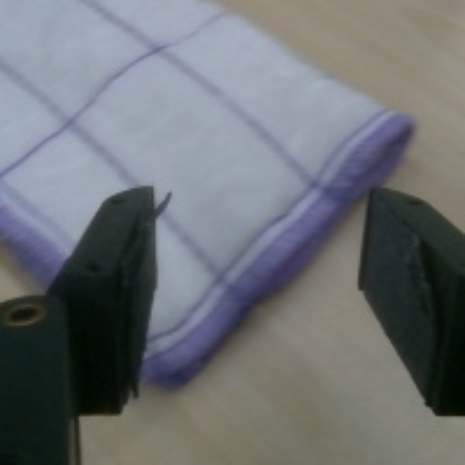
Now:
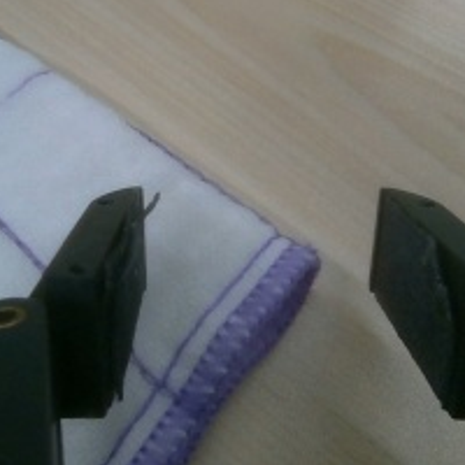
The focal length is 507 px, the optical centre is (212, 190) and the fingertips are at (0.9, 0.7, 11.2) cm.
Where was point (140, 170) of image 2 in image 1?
[292, 70]
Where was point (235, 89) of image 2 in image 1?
[350, 39]
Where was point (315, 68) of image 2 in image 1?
[406, 29]
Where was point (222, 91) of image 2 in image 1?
[340, 40]
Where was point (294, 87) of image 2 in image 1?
[391, 39]
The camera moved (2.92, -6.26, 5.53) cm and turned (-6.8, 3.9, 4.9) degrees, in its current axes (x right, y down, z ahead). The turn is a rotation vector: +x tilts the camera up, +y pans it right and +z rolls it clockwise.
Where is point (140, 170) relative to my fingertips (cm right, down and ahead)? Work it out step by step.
In image 1: (292, 70)
Lens distortion: small
Corrected for the turn = (292, 70) rotated by (6.8, -3.9, -4.9) degrees = (246, 0)
Shift in y = 0 - 170 = -170 px
Pixels from centre = 0 - 190 = -190 px
Depth = (focal length × move down - pixels from centre × move ahead) / shift = (507 × (-6.26) - (-190) × 5.53) / (-170) = (-3173.82 - (-1050.7)) / (-170) = -2123.12 / (-170) = 12.5 cm
Right of the camera = (x - centre x) × depth / focal length = (140 - 212) × 12.5 / 507 = -1.8 cm
Down from the camera = (y - centre y) × depth / focal length = (170 - 190) × 12.5 / 507 = -0.5 cm
Offset = (right, down, depth) - fingertips = (-1.8, -0.5, 12.5) - (0.9, 0.7, 11.2) = (-2.7, -1.2, 1.3) cm
Is that point where the fingertips would close? no
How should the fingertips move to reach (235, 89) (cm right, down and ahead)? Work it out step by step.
In image 1: (350, 39)
Lens distortion: small
Corrected for the turn = (350, 39) rotated by (6.8, -3.9, -4.9) degrees = (303, -37)
Shift in y = -37 - 89 = -126 px
Pixels from centre = -37 - 190 = -227 px
Depth = (focal length × move down - pixels from centre × move ahead) / shift = (507 × (-6.26) - (-227) × 5.53) / (-126) = (-3173.82 - (-1255.31)) / (-126) = -1918.51 / (-126) = 15.2 cm
Right of the camera = (x - centre x) × depth / focal length = (235 - 212) × 15.2 / 507 = 0.7 cm
Down from the camera = (y - centre y) × depth / focal length = (89 - 190) × 15.2 / 507 = -3.0 cm
Offset = (right, down, depth) - fingertips = (0.7, -3.0, 15.2) - (0.9, 0.7, 11.2) = (-0.2, -3.7, 4.0) cm
Is that point where the fingertips would close? no
